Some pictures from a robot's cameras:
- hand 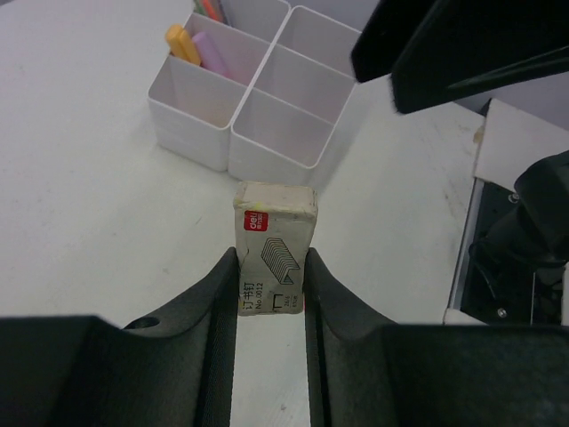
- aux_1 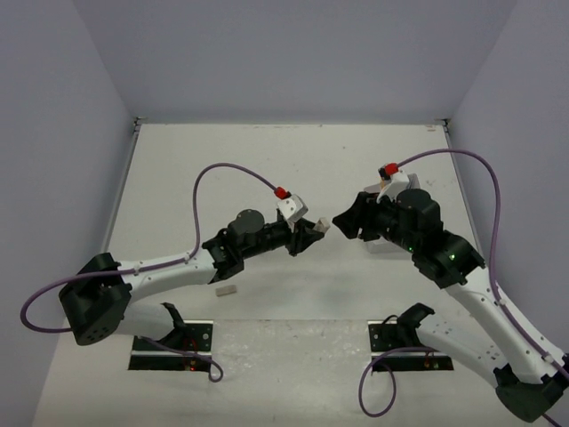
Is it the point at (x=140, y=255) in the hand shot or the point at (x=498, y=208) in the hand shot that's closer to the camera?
The point at (x=140, y=255) in the hand shot, I think.
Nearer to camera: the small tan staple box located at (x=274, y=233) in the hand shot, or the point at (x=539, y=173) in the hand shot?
It looks like the small tan staple box located at (x=274, y=233) in the hand shot is nearer.
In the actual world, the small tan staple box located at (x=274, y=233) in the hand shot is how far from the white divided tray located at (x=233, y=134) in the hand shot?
I'd say 0.237 m.
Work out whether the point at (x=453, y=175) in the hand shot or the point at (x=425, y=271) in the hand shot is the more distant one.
The point at (x=453, y=175) in the hand shot lies farther out.
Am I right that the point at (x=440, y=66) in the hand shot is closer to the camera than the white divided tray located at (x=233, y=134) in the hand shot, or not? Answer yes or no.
yes
